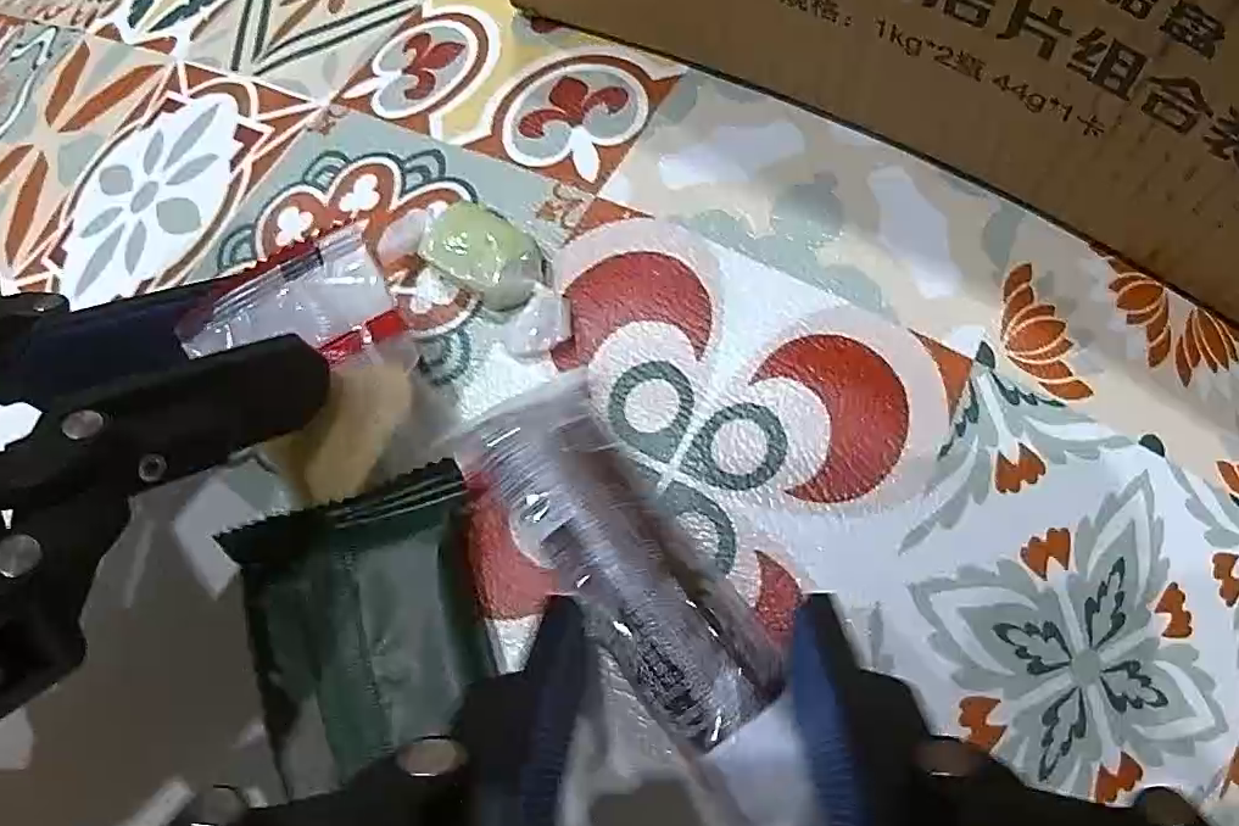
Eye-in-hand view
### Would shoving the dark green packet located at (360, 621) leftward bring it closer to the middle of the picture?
no

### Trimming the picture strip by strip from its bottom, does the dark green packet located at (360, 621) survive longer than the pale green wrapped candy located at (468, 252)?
no

